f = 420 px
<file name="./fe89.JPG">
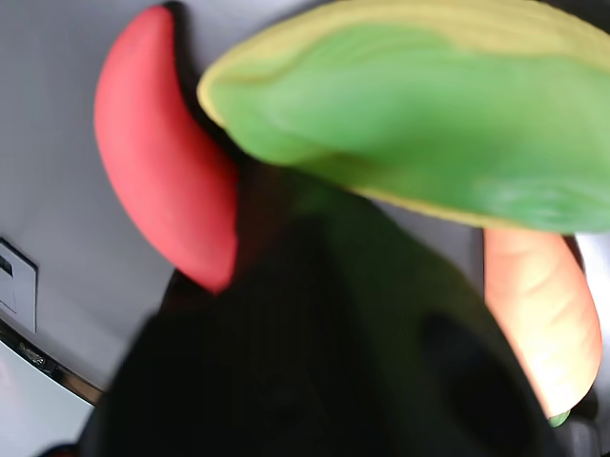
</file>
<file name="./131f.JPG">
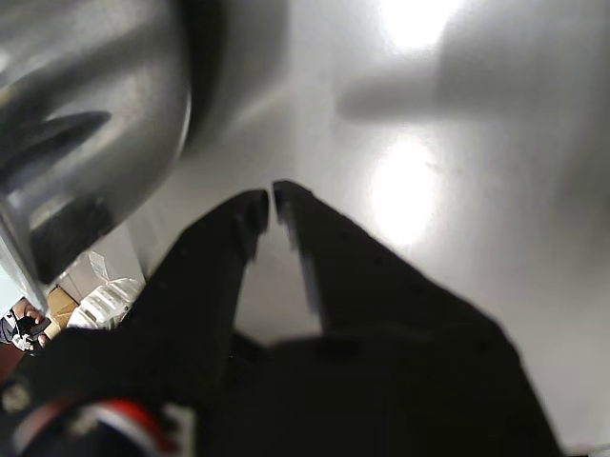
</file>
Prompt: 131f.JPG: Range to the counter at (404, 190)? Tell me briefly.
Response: Roughly 14.1 centimeters from the viewpoint.

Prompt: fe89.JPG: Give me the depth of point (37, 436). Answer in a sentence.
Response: I'd estimate 34.1 centimeters.

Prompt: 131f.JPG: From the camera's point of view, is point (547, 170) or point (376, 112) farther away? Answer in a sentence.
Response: It's point (376, 112).

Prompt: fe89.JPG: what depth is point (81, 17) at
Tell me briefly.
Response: About 9.3 centimeters from the camera.

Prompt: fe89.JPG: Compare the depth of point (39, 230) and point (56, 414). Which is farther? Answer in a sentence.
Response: Point (56, 414) is further.

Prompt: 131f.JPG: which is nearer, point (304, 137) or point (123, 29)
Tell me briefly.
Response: point (123, 29)

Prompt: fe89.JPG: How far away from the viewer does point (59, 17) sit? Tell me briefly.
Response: Looks like 9.3 centimeters.

